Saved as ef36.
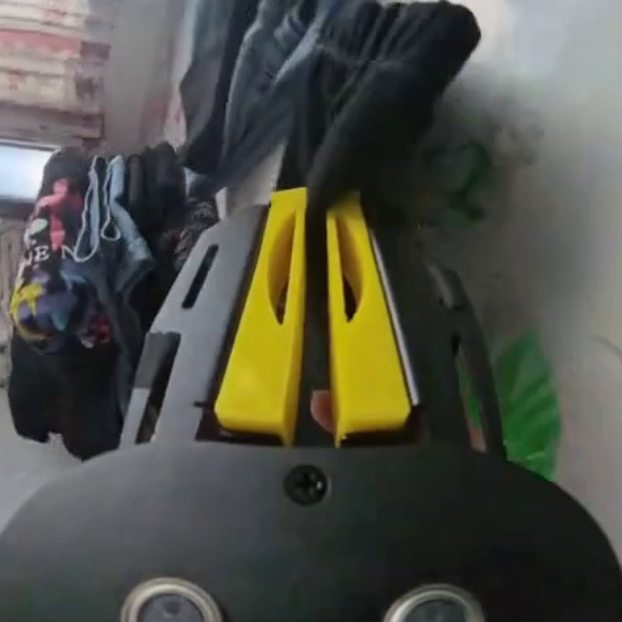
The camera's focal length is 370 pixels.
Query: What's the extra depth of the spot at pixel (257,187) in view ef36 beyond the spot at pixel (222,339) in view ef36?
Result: 30.9 cm
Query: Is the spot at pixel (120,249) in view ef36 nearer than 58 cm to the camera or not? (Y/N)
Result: Y
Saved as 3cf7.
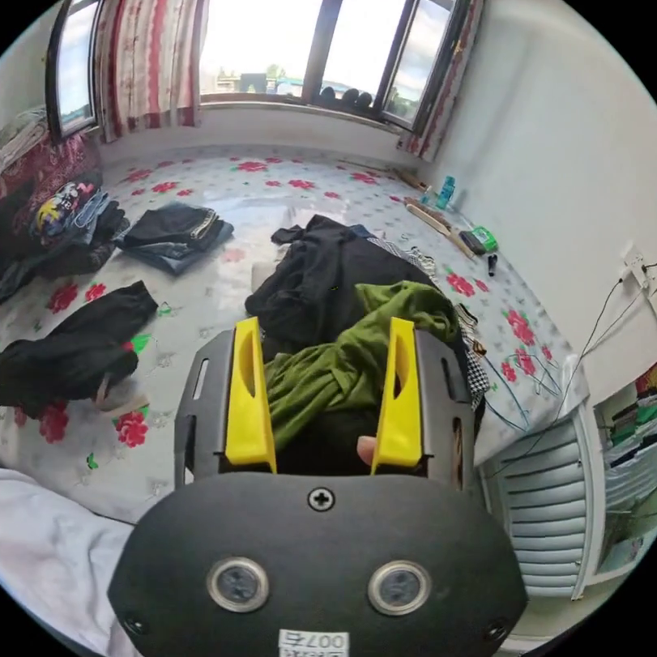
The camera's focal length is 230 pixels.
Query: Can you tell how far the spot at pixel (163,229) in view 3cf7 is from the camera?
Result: 57.9 cm
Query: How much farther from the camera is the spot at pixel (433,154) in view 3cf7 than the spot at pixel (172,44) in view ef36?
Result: 36.1 cm
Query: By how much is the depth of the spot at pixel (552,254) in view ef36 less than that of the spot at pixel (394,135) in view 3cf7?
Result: 125.0 cm
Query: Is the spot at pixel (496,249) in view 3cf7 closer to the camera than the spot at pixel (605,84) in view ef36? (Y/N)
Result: N
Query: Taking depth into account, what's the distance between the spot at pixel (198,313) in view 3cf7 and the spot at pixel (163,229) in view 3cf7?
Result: 36.0 cm
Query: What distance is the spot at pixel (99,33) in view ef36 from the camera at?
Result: 94.5 cm
